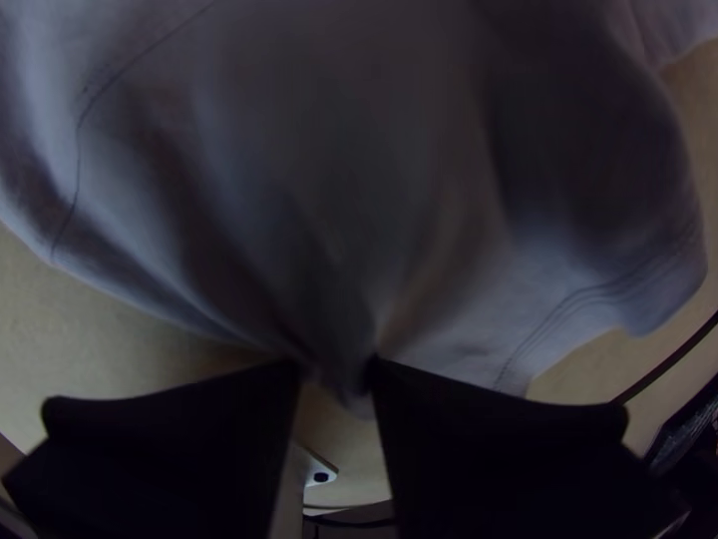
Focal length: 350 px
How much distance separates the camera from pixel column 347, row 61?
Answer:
Roughly 70 mm.
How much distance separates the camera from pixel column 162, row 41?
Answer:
Roughly 60 mm.
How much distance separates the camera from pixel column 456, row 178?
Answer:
Roughly 88 mm.
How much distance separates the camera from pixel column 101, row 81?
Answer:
Roughly 61 mm.
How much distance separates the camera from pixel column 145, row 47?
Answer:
Roughly 60 mm.
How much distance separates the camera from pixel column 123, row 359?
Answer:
Roughly 108 mm.
